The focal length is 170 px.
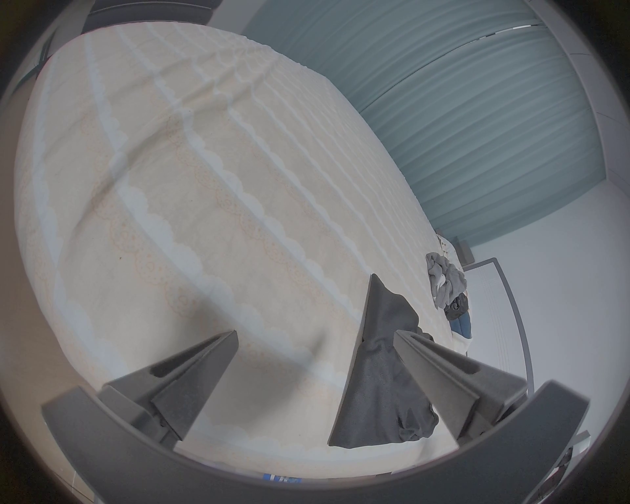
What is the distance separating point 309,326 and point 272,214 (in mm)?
111

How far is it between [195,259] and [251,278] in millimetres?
43

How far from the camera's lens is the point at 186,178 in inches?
4.38

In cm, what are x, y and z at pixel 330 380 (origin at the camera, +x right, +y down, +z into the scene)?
(1.6, 12.1, 13.6)

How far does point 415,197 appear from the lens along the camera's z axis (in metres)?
1.06

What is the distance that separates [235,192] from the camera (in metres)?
0.14

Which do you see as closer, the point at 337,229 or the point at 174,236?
the point at 174,236

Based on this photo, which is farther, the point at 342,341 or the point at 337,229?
the point at 337,229

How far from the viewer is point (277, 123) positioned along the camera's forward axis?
0.22 meters

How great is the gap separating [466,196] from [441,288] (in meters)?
1.35

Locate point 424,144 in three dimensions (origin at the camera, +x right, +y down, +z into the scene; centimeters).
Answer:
(92.5, -89.7, 112.0)

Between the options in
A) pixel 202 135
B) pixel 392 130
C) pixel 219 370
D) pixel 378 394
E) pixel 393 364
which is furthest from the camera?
pixel 392 130

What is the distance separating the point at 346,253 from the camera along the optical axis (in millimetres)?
225

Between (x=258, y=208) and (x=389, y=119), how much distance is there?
1.58 metres

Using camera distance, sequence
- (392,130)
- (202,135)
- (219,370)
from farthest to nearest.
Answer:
1. (392,130)
2. (202,135)
3. (219,370)

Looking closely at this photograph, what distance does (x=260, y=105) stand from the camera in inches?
8.23

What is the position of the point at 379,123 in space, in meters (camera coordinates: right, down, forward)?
(0.552, -1.082, 1.163)

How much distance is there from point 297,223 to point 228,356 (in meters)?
0.14

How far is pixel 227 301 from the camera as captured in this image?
10.8cm

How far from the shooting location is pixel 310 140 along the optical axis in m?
0.27

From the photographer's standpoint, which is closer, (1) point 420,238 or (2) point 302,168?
(2) point 302,168

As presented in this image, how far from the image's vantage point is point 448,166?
1.13 meters

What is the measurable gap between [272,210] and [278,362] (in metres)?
0.14
